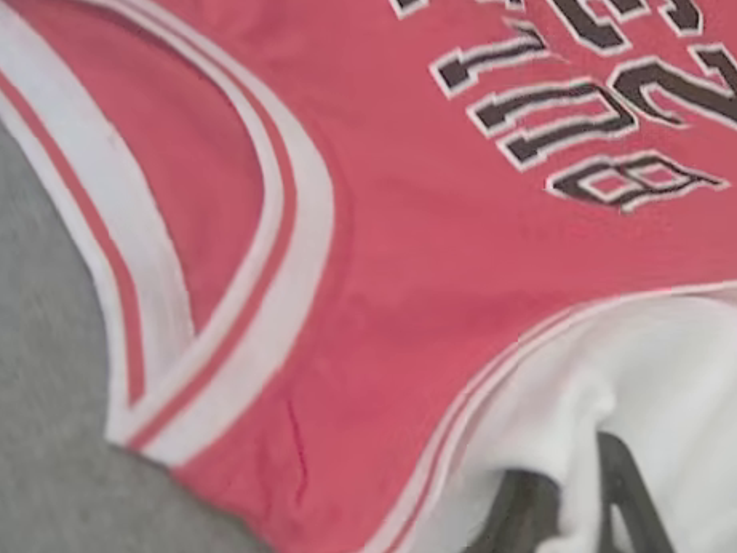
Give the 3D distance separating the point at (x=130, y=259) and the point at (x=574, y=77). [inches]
6.5 in

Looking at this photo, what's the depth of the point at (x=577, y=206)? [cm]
24.7 cm

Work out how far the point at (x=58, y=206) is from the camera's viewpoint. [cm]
21.4 cm

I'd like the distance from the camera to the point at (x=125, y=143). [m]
0.227 m

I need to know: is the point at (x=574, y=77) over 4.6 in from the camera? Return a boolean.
True

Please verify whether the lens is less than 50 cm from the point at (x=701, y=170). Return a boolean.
True

